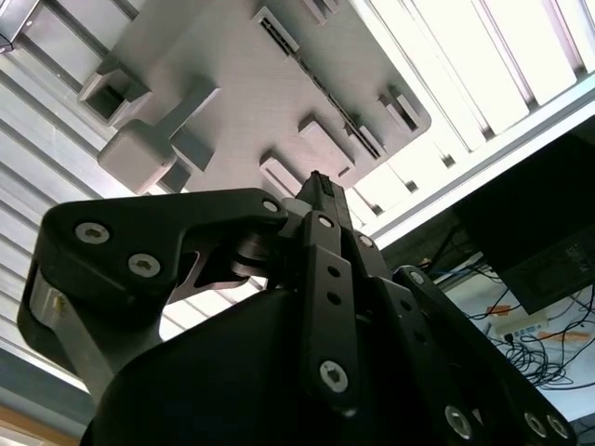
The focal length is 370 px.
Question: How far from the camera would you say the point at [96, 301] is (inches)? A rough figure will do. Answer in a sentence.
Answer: The camera sees the point at [96, 301] at a depth of 3 in.

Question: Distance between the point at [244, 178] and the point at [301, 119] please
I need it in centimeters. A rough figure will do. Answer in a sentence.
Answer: The point at [244, 178] and the point at [301, 119] are 8 cm apart.

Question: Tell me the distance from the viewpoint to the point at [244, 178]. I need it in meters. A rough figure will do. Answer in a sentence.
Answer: Relative to the camera, the point at [244, 178] sits at a depth of 0.34 m.

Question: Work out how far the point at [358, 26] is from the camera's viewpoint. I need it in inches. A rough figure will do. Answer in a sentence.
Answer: The camera is separated from the point at [358, 26] by 11 in.

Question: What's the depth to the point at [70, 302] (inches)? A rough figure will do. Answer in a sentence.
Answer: The point at [70, 302] sits 3 in from the camera.

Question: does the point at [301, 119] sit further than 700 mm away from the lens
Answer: no

